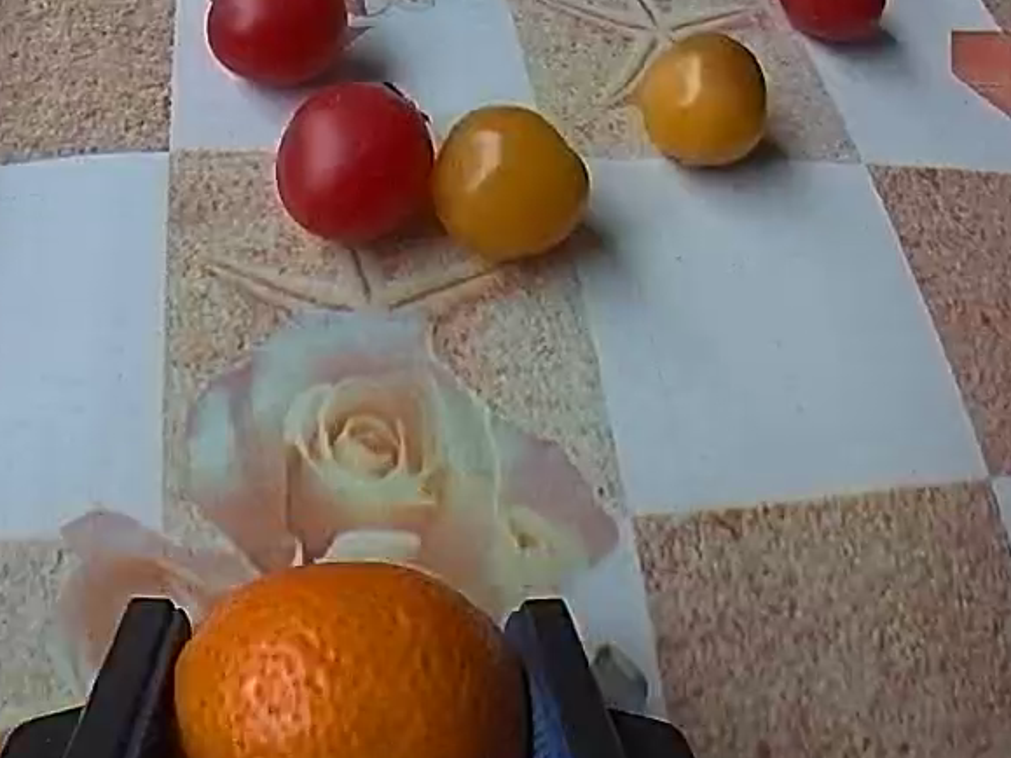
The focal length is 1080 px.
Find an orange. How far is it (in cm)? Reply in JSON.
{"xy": [348, 716], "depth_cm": 9.0}
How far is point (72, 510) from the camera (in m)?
0.14
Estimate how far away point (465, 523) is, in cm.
14.3
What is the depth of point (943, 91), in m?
0.20
